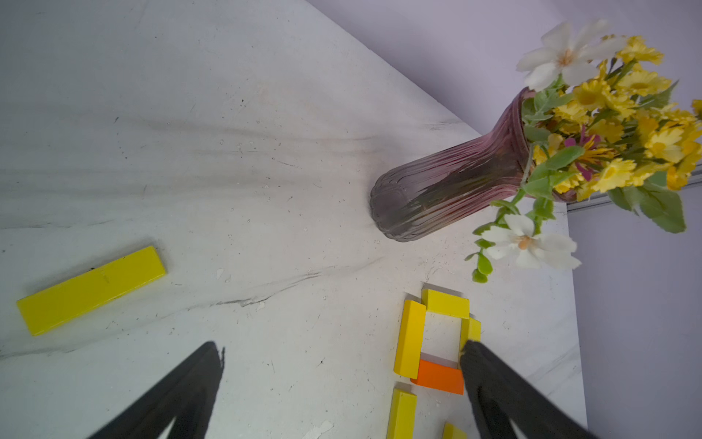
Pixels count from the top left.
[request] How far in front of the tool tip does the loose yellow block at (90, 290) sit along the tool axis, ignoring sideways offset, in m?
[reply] It's 0.098 metres.
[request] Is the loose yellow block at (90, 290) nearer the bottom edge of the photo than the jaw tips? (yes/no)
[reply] No.
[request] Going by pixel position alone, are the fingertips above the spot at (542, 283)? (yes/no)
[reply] No.
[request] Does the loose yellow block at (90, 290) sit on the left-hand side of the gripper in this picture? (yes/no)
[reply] yes
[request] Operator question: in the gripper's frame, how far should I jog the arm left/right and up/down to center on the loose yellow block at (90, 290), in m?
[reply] The gripper should go 0.217 metres to the left and 0.059 metres down.
